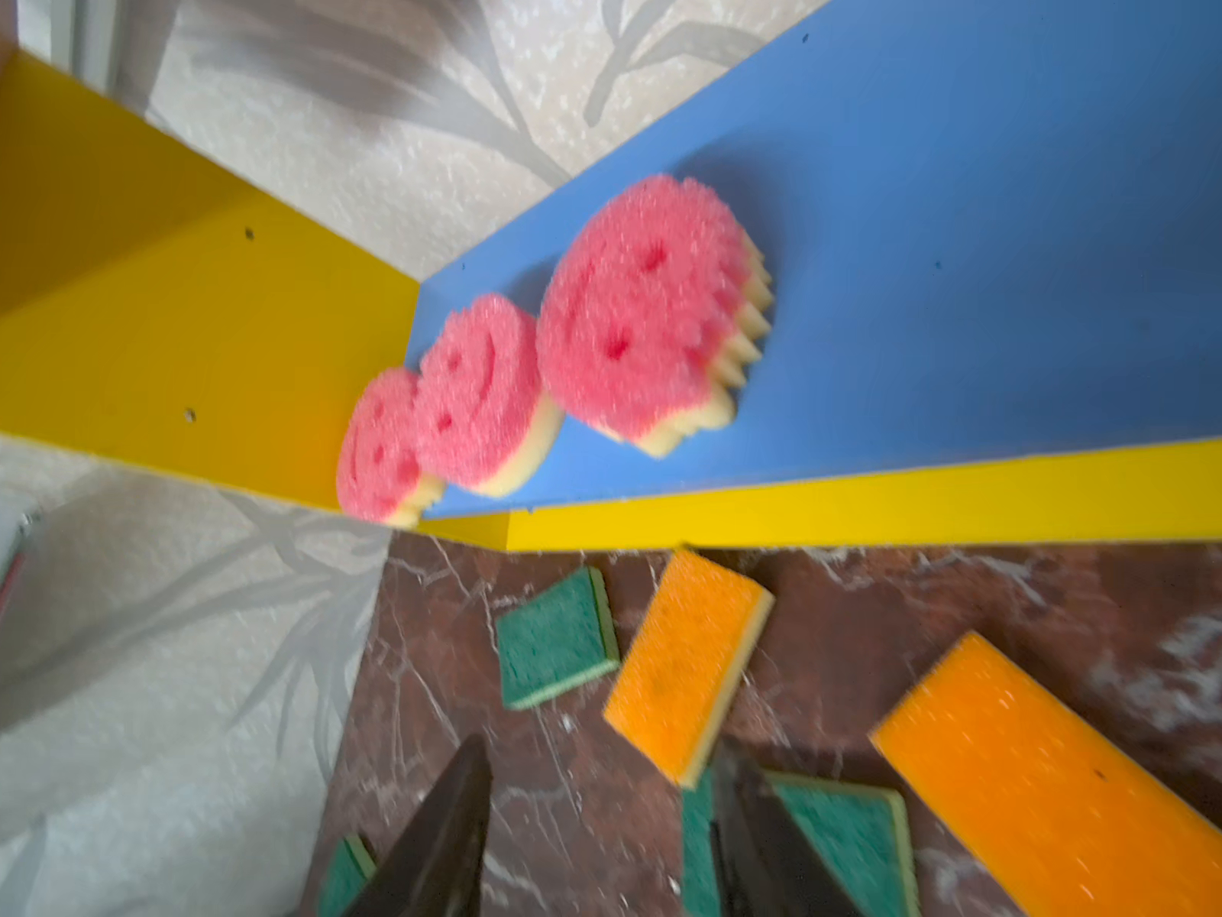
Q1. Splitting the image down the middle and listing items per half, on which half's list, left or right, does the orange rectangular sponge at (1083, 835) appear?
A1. Right

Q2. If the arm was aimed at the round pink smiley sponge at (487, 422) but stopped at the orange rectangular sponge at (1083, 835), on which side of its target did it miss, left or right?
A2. Right

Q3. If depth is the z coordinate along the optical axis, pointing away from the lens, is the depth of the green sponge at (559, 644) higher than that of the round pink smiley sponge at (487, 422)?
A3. Yes

